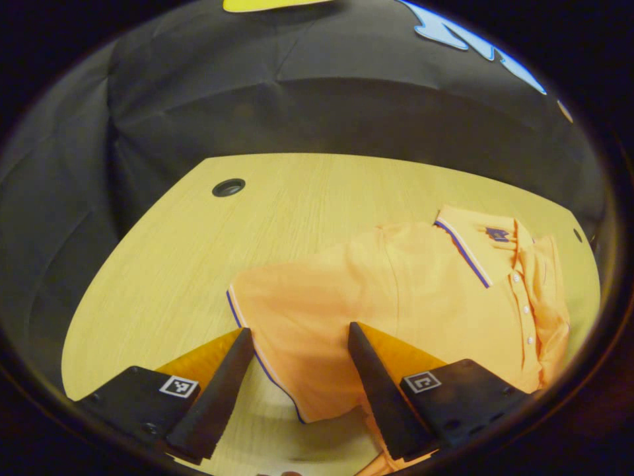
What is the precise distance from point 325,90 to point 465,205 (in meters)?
0.355

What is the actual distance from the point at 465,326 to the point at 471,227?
0.515 feet

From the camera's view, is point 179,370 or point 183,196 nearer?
point 179,370

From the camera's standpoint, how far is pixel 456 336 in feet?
0.439

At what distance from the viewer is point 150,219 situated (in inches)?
10.53

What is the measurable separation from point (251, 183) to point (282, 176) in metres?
0.055

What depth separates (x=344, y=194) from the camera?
0.996ft

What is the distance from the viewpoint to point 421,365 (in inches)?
3.17

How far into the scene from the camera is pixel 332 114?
0.363m

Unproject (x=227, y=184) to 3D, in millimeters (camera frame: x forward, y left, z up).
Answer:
(331, 153, 107)

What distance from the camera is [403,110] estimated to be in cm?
32.6

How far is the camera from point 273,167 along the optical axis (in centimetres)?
37.3

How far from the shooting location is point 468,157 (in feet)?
1.169

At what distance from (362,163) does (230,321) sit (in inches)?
14.60

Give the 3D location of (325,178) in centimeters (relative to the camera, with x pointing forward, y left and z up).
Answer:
(34.1, -1.6, 11.3)

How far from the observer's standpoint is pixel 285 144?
42.9 centimetres

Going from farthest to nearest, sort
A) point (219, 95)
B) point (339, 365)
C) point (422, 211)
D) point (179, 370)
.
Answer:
point (219, 95) → point (422, 211) → point (339, 365) → point (179, 370)

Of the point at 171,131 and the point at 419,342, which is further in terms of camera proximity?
the point at 171,131

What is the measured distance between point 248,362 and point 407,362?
0.343 ft

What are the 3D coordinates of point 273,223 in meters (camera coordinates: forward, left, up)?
(0.254, 0.053, 0.021)

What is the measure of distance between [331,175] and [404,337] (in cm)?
29.8

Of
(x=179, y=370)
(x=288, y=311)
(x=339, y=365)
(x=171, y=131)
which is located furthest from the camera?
(x=171, y=131)
